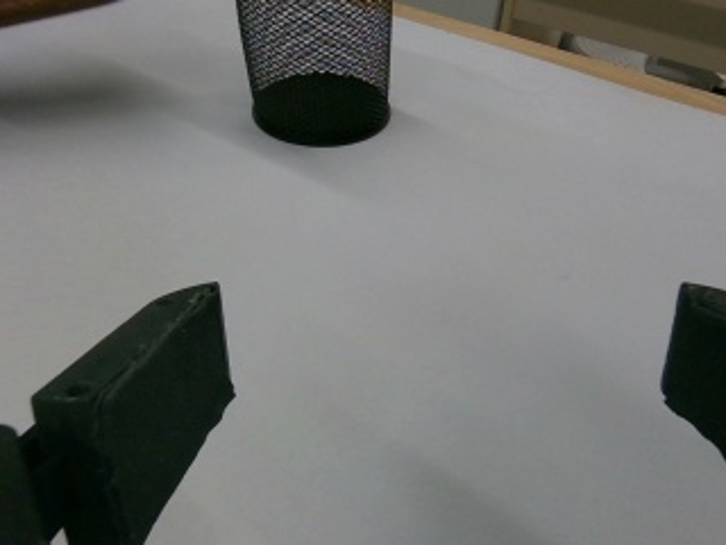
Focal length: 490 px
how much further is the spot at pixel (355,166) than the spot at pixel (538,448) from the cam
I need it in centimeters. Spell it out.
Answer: eleven centimetres
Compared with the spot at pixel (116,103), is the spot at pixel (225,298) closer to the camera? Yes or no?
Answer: yes
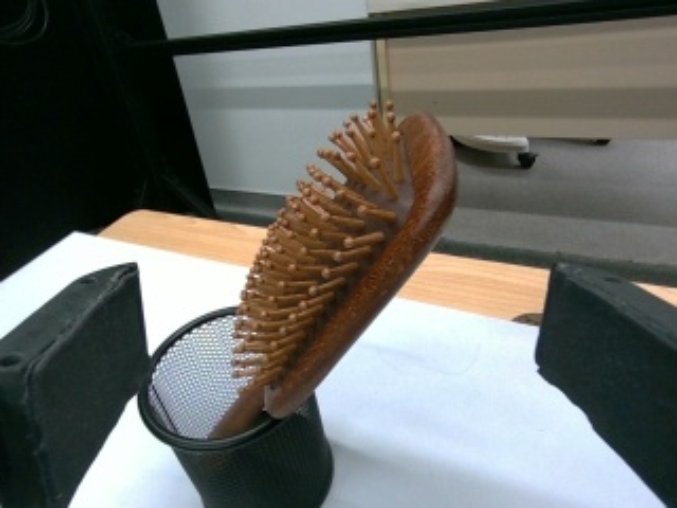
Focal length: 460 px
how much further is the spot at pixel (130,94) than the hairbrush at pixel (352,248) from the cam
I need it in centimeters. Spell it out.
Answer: one hundred twenty-two centimetres
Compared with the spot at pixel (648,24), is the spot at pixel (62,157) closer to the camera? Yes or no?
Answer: no
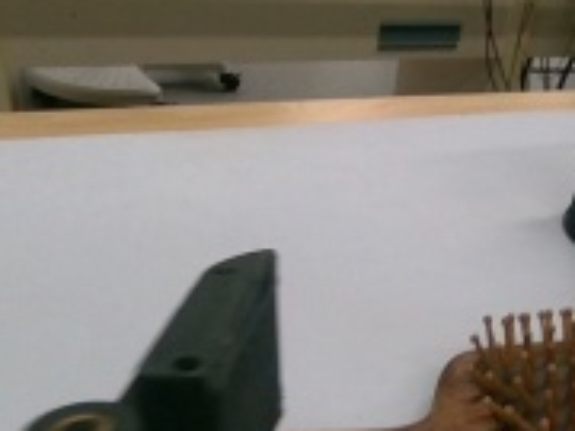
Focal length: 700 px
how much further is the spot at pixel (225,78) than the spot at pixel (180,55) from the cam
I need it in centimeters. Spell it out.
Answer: sixty-eight centimetres
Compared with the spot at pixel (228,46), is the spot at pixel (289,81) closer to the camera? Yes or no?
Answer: no
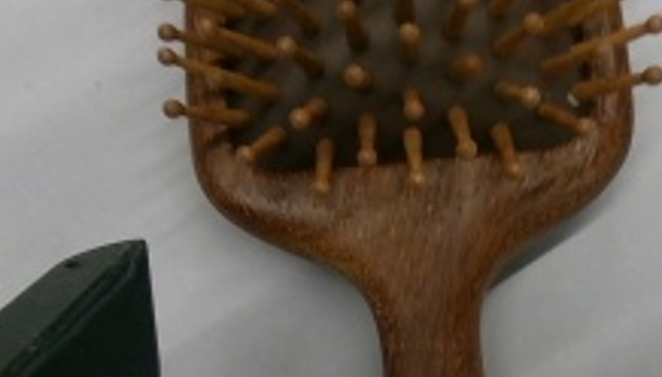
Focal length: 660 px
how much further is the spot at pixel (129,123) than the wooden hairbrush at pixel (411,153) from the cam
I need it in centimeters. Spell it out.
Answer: four centimetres
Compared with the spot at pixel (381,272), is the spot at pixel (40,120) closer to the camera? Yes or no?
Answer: no
